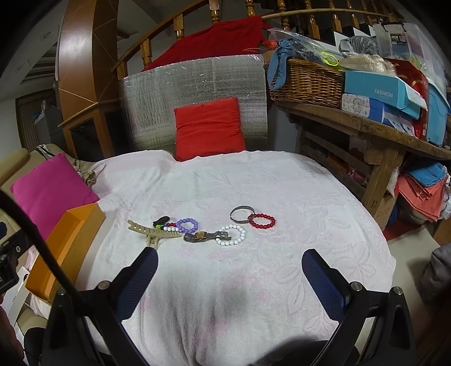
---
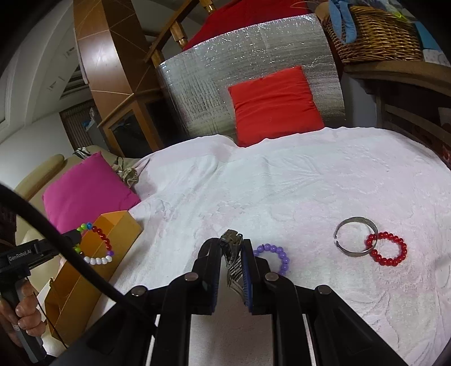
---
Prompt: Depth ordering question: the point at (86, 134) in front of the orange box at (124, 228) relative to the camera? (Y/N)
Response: N.

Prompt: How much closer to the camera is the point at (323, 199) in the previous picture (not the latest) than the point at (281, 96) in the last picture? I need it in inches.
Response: 7.9in.

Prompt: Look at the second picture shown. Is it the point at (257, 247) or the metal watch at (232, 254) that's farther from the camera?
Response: The point at (257, 247).

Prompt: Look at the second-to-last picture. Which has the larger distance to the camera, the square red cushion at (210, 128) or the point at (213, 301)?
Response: The square red cushion at (210, 128).

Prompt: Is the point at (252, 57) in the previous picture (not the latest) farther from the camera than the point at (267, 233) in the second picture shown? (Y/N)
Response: Y.

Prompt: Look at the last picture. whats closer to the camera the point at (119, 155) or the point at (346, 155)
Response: The point at (346, 155).

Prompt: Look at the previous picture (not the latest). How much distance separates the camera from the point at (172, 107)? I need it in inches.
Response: 39.8in.

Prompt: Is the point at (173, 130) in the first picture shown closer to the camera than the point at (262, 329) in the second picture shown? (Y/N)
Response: N.

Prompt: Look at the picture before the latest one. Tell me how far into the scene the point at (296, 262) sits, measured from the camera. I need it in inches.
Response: 12.3in.

